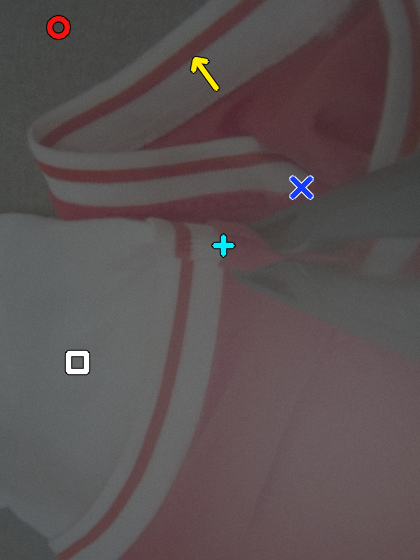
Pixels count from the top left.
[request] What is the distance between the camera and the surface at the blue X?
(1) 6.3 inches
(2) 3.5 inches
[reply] (2)
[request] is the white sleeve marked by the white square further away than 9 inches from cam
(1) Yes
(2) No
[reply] (2)
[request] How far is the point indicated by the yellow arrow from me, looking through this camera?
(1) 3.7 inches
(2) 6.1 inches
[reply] (1)
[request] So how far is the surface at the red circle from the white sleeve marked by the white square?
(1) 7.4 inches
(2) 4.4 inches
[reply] (2)
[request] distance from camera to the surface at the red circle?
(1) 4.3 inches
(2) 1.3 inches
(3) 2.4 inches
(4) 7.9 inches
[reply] (1)
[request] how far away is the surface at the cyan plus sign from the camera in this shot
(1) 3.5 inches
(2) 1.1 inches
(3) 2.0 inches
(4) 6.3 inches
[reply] (1)
